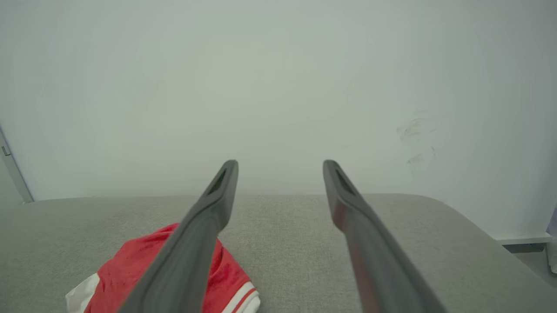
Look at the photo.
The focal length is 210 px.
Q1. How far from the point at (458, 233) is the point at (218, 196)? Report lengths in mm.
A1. 441 mm

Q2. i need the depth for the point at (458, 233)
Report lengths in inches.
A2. 13.7 in

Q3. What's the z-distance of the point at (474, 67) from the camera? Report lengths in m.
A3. 0.535 m

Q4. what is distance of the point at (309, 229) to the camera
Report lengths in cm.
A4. 36.2 cm

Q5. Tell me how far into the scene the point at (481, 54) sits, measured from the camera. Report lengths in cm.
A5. 52.4 cm

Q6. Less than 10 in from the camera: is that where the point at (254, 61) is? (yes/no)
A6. no

